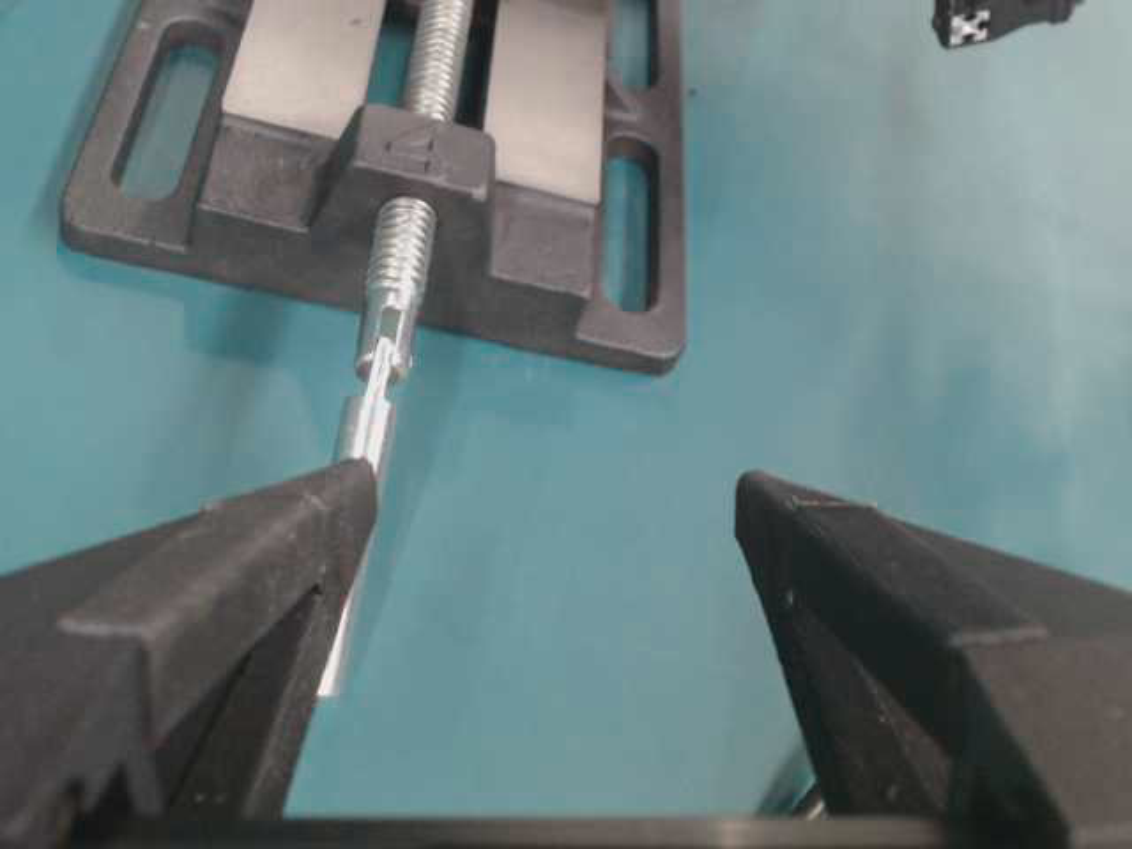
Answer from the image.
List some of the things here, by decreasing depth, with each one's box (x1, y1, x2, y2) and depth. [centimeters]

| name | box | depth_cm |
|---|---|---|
| shiny metal object | [485, 0, 608, 205] | 30.7 |
| shiny metal object | [223, 0, 386, 140] | 28.8 |
| black plastic part | [62, 0, 686, 373] | 26.3 |
| shiny metal object | [318, 0, 474, 697] | 24.4 |

